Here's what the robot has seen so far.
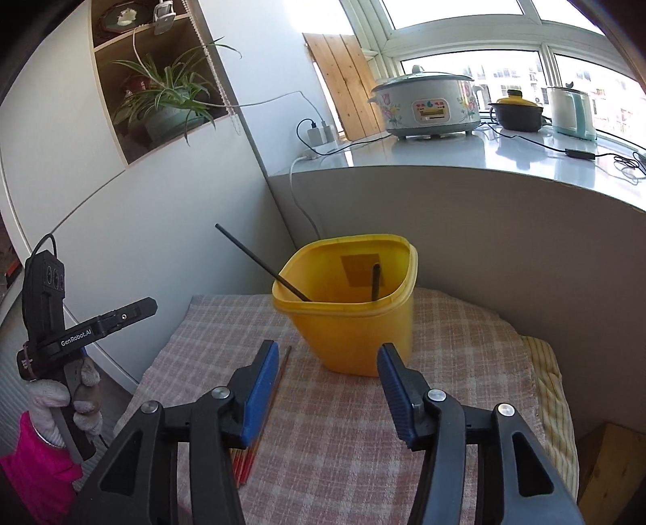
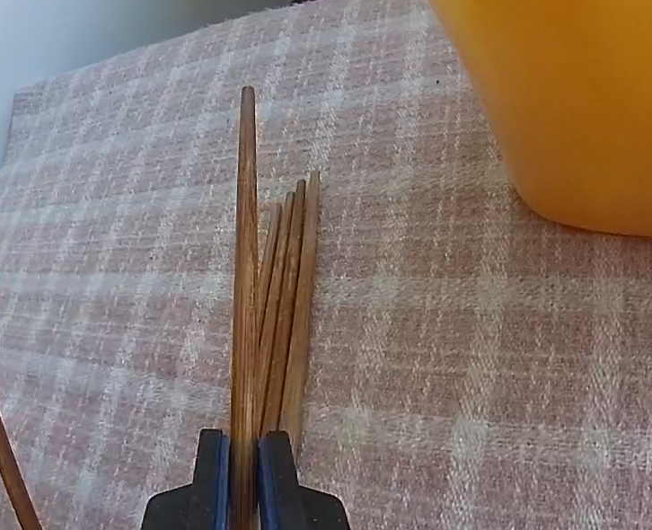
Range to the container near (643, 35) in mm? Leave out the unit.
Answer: 87
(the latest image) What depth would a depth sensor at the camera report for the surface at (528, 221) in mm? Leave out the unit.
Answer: 183
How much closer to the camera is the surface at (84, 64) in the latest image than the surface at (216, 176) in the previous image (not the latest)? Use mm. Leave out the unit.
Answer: 84
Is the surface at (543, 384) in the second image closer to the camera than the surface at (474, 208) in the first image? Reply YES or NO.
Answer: YES
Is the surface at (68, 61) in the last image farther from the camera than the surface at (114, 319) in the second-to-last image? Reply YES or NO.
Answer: YES
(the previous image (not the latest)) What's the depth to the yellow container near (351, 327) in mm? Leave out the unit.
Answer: 217
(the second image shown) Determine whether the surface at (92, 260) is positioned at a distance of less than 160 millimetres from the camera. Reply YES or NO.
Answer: NO
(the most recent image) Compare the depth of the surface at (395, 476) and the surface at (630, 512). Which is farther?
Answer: surface at (395, 476)
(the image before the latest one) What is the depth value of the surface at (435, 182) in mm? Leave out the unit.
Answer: 302
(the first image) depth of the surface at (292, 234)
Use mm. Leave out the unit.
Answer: 705
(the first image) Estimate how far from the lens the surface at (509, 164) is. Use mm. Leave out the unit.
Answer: 234
